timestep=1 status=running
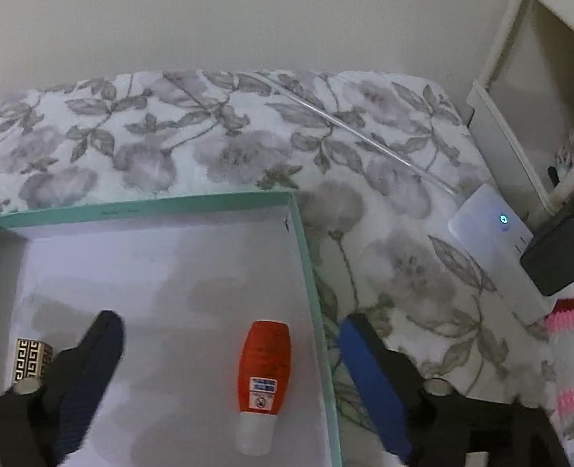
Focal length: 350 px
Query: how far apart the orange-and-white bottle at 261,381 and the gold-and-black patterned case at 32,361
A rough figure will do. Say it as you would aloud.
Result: Thirteen centimetres
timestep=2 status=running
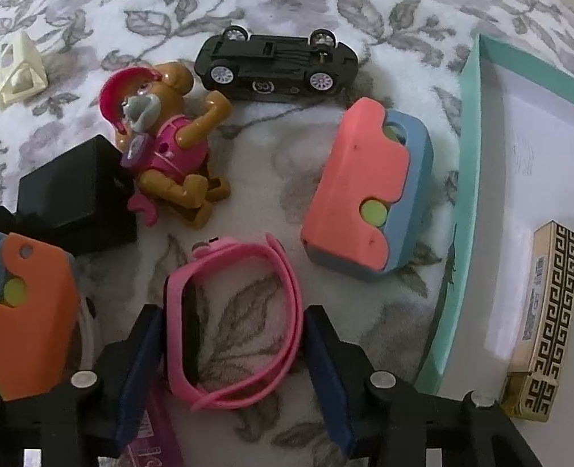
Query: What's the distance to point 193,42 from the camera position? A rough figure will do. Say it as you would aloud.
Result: Eighteen centimetres
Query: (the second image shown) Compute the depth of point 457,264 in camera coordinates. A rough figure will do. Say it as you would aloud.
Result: Eleven centimetres
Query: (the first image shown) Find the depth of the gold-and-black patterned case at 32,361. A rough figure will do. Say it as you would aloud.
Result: Sixteen centimetres
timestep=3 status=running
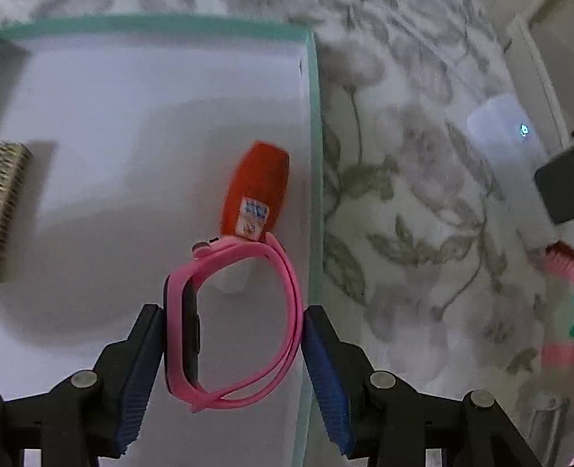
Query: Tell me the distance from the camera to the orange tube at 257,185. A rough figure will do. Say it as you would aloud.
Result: Sixteen centimetres
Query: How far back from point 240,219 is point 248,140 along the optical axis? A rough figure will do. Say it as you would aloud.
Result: Three centimetres
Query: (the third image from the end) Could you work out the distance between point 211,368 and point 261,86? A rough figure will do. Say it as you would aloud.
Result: Twenty-six centimetres
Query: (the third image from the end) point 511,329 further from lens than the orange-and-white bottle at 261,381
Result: Yes
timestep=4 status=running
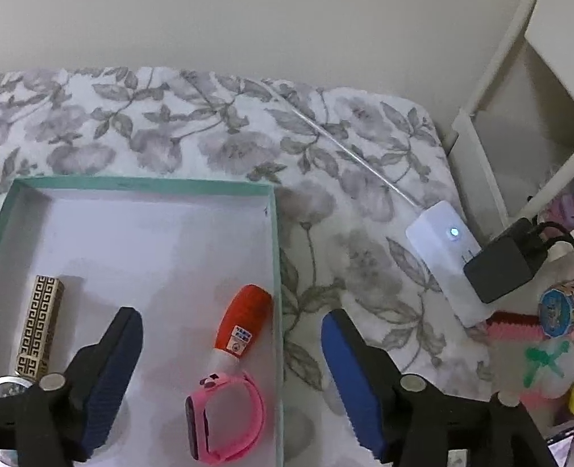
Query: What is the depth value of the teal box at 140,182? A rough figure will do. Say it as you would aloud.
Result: Twenty-six centimetres
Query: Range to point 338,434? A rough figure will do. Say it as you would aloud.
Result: Twenty-two centimetres
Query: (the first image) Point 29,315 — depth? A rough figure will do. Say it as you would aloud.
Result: Eighteen centimetres
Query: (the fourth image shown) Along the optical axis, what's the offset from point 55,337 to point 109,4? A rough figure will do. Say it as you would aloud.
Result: Ten centimetres
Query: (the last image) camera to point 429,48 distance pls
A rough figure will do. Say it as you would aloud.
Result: Thirty-eight centimetres
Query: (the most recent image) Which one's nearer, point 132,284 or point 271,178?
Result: Point 132,284
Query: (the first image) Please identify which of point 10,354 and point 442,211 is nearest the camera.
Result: Point 10,354
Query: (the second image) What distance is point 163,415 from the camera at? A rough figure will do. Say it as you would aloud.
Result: Eleven centimetres
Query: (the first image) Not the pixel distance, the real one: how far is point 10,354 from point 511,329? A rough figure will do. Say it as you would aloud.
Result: Thirty-six centimetres
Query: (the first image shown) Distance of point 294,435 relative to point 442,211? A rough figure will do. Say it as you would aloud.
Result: Twenty-one centimetres
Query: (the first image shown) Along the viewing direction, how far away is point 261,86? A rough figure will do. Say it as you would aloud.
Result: Thirty-three centimetres
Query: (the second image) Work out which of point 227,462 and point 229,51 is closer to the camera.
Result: Point 227,462
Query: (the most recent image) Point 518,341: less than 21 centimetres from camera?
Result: No
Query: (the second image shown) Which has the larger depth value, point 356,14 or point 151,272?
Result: Point 356,14
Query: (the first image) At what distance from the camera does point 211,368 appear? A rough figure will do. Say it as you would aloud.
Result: Nineteen centimetres
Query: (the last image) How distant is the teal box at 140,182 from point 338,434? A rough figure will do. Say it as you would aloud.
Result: Twenty-five centimetres
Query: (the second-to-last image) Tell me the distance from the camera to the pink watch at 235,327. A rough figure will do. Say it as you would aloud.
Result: Seventeen centimetres
